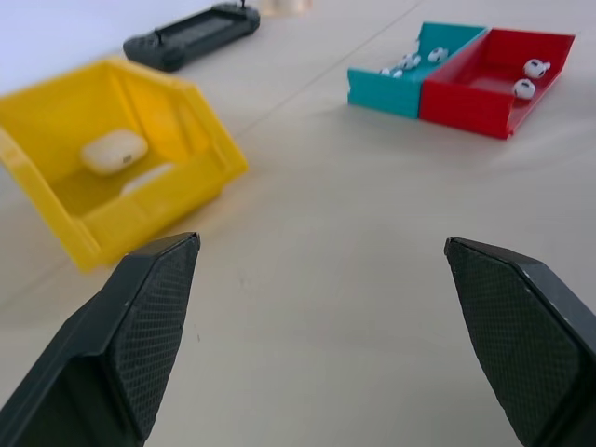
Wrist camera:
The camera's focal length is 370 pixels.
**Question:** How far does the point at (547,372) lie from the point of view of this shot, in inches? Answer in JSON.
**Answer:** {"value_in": 2.5}

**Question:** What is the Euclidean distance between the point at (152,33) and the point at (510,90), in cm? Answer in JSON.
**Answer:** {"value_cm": 53.1}

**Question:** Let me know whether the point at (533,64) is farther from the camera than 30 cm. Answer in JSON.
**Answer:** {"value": true}

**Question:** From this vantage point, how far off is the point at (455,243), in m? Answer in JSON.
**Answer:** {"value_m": 0.097}

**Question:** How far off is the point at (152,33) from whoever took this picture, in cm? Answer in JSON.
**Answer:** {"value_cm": 58.9}

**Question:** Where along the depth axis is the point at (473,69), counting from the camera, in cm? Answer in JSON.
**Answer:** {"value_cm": 40.8}

